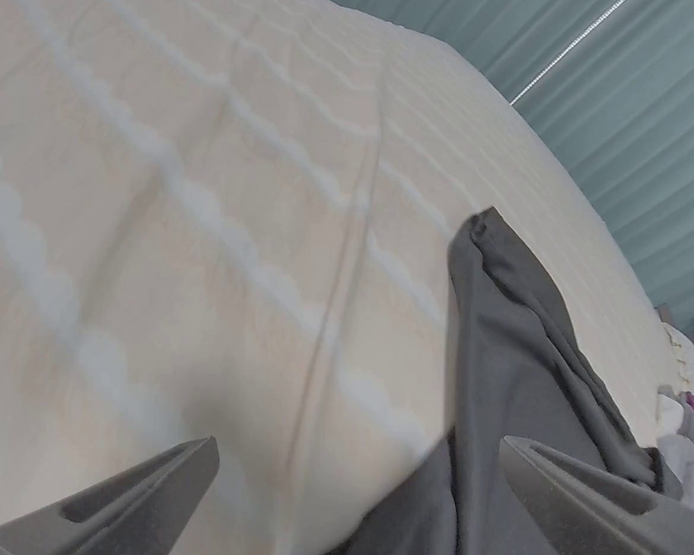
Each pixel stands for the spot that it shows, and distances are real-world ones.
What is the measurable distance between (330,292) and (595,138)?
5.056ft

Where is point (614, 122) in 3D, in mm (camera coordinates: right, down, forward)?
(1128, -684, 960)

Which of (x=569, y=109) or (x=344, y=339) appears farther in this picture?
(x=569, y=109)

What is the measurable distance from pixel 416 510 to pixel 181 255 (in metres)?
0.15

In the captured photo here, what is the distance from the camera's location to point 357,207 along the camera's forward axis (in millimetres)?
189

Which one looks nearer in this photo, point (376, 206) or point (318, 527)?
point (318, 527)

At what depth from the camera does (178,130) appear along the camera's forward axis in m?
0.15

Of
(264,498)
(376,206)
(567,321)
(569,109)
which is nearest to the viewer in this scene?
(264,498)

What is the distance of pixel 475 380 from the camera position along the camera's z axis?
157mm

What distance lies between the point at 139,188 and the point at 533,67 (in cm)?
155.5

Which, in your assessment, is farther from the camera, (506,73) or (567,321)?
(506,73)

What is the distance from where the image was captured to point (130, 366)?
9.3 cm

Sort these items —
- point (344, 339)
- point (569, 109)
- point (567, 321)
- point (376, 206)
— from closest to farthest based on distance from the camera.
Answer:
point (344, 339)
point (376, 206)
point (567, 321)
point (569, 109)

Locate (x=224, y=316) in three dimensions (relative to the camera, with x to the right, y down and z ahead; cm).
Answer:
(-5.0, 1.5, 12.0)

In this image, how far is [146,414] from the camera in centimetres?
8.9

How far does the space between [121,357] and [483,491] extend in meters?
0.18

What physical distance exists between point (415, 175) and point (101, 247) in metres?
0.23

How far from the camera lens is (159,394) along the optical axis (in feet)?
0.31

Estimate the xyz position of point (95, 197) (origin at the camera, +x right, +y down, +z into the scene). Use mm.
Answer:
(-110, -36, 111)

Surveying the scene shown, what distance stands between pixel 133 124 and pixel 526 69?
1531mm

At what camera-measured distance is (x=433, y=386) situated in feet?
0.51

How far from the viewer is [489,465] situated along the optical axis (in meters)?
0.14

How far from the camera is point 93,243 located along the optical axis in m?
0.10
